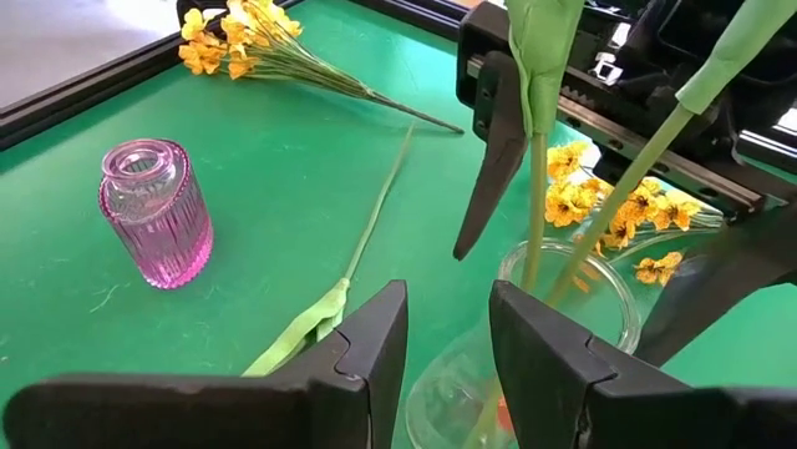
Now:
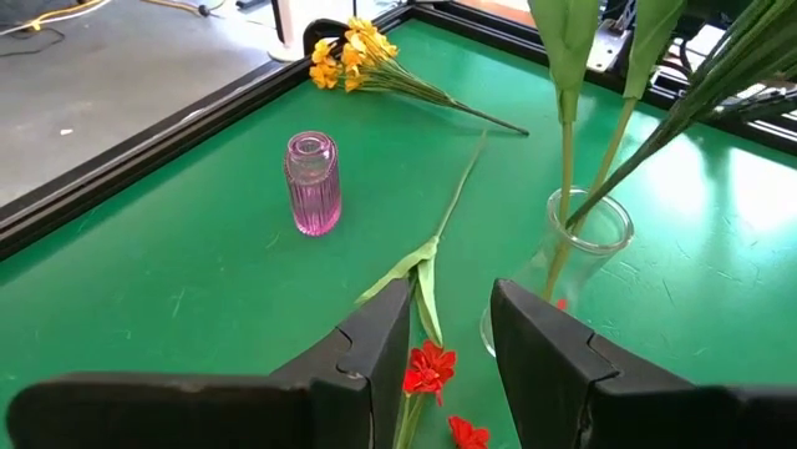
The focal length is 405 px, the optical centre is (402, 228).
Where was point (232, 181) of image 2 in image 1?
[46, 209]
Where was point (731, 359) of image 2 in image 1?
hidden
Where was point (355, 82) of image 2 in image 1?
[243, 67]
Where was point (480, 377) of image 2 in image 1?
out of view
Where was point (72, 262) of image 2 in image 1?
out of view
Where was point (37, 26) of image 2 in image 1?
out of view
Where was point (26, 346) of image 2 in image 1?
out of view
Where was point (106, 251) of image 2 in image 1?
out of view
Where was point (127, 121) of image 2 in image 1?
out of view
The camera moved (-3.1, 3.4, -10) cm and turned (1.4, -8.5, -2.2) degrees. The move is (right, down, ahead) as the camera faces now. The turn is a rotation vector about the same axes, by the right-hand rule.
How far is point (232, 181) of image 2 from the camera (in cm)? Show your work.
Match in image 1: (46, 209)
Lens distortion: small
Corrected for the turn = (46, 209) rotated by (-1.4, 8.5, 2.2) degrees = (142, 209)
Shift in x = 142 - 232 = -90 px
Pixels from centre = 142 - 402 = -260 px
Depth = (focal length · move right - pixels from centre · move ahead) / shift = (405 · (-3.1) - (-260) · (-10)) / (-90) = (-1255.5 - 2600) / (-90) = -3855.5 / (-90) = 42.8 cm
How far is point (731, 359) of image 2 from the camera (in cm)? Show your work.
Match in image 1: hidden, so can't triangulate
Depth by eye ≈ 32.7 cm
